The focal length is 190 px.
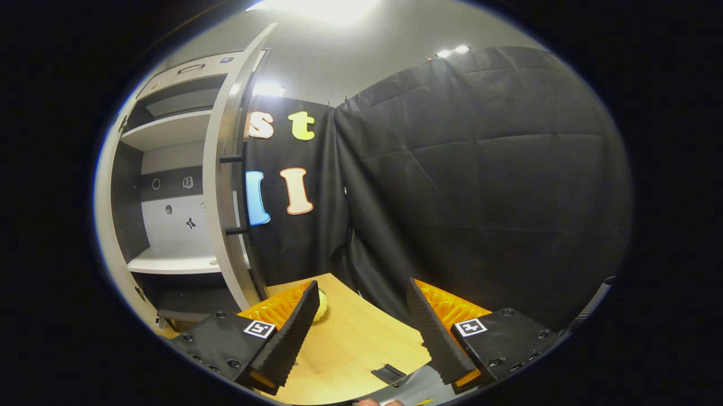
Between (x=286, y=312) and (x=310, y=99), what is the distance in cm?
164.4

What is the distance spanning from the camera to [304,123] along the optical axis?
42.51 inches

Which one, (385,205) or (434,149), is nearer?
(434,149)

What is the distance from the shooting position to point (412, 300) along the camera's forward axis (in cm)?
12.2

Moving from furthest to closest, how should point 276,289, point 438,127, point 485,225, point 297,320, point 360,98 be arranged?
1. point 360,98
2. point 276,289
3. point 438,127
4. point 485,225
5. point 297,320

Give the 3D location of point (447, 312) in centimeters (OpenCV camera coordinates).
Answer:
(5.2, 7.4, 8.3)

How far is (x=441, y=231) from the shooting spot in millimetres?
705

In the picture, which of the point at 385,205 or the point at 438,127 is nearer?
the point at 438,127

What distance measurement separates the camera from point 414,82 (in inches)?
26.60

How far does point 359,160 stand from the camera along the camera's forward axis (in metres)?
1.059

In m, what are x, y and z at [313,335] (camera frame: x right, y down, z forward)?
(-0.175, 0.522, 0.464)

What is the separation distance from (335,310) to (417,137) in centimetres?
93.5

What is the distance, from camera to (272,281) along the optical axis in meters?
0.837

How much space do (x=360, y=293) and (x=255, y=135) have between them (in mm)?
1316

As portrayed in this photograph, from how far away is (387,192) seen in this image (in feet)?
3.009

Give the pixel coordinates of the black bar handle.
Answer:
[244, 195]

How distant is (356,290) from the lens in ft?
3.647

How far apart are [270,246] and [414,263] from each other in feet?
2.507
